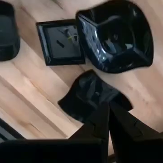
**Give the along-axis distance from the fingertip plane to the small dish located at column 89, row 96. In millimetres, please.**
107 millimetres

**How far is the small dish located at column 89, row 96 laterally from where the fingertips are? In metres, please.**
left by 0.020 metres

